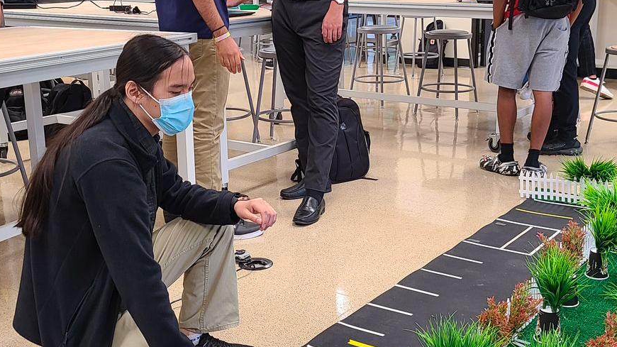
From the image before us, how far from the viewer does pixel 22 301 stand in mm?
1806

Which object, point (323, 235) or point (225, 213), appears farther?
point (323, 235)

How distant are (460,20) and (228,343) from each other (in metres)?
5.97

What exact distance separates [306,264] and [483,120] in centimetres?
282

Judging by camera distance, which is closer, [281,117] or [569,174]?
[569,174]

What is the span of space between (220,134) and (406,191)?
99 centimetres

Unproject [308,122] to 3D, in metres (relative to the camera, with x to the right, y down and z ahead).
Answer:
(0.00, -0.24, 3.48)

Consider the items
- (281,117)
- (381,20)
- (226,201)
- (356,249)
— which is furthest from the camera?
(381,20)

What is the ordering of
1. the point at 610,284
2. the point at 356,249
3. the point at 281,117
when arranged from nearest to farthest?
the point at 610,284
the point at 356,249
the point at 281,117

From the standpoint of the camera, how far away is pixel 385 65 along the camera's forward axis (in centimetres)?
765

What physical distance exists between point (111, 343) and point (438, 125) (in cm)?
366

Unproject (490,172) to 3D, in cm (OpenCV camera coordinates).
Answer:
(96, 0, 386)

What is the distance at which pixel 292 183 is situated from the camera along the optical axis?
381cm

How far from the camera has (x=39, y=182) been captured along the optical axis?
5.47 ft

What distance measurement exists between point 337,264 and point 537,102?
1516 mm

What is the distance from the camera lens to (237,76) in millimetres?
7197

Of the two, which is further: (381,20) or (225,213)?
(381,20)

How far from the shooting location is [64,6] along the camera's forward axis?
4.32 metres

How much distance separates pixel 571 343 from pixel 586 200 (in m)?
1.08

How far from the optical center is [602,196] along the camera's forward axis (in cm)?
246

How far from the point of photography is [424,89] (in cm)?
603

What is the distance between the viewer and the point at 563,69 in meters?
3.88

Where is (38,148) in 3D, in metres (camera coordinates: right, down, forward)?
(-1.06, -0.10, 3.03)
